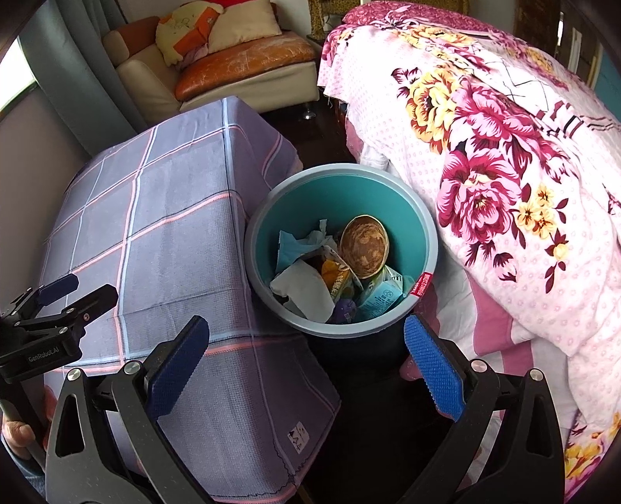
If I drew a straight line from the brown paper bowl near <364, 248> to the grey-blue plaid cloth near <155, 233>, how long would it be? Round it. Spell it out.
Answer: thirty-three centimetres
If I drew a straight line from the surface at <391, 99> to the teal trash bin near <412, 217>, how long would it be? Round it. Spell it out.
Answer: twenty centimetres
If I drew a straight line from the surface at <160, 210> to the surface at <413, 420>, how long would it be? Round it. Spell it out.
Answer: sixty-four centimetres
If I drew a straight line from the surface at <125, 154> to the surface at <225, 314>, how long would it be? Round it. Spell it out.
Answer: forty-six centimetres
If I drew a straight line from the surface at <325, 317> to the surface at <480, 267>, how long would it be? Round it. Spell it out.
Answer: nineteen centimetres
If I'm looking through this camera, how far away is the grey-blue plaid cloth near <155, 233>? Round it. Spell it out.
Answer: twenty-five centimetres
As seen in the photo, which lies farther from the camera: the brown paper bowl near <364, 248> or the teal trash bin near <412, 217>?
Answer: the brown paper bowl
